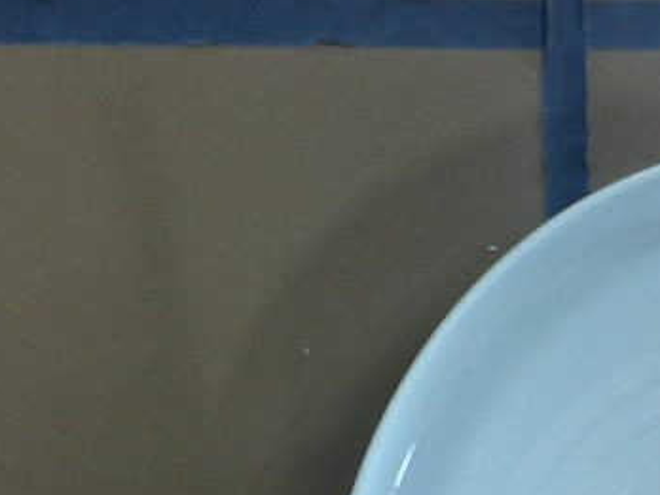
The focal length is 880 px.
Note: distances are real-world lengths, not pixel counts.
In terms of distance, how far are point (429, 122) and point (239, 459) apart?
75 mm

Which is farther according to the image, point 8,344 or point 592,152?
point 592,152

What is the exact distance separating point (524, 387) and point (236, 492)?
58mm

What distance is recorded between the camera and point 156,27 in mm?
163

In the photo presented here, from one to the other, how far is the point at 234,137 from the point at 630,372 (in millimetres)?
88

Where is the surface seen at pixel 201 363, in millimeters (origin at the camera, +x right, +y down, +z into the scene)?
(-24, 22, 166)

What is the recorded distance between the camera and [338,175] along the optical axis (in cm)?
17.1

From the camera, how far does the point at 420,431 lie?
165mm

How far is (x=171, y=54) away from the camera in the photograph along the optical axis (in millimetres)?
164

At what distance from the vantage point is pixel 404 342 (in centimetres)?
17.5

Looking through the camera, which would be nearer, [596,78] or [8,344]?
[8,344]

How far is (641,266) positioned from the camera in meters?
0.172

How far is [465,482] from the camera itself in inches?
6.63

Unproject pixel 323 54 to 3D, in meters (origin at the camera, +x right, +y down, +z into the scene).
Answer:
(-0.001, -0.038, 0.170)

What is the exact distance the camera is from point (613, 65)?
18.4 cm

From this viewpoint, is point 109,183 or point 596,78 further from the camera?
point 596,78

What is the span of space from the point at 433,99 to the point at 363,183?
0.022 metres

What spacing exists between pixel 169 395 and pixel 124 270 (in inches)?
0.98

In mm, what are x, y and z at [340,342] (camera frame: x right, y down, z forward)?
(2, 18, 172)

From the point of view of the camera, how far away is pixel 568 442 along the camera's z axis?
0.568 feet

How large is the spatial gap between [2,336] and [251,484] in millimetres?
54
